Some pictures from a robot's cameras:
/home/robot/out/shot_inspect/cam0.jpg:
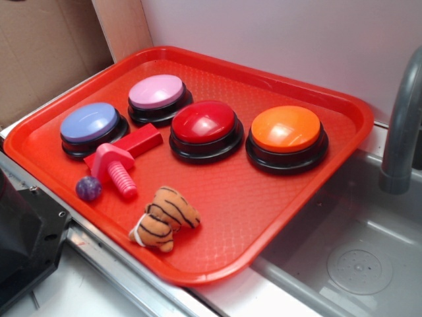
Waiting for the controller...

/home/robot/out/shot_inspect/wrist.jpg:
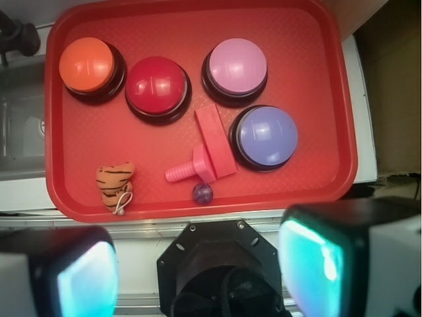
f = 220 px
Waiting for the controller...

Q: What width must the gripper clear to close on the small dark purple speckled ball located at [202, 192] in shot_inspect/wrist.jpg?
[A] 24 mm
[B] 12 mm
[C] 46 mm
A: A
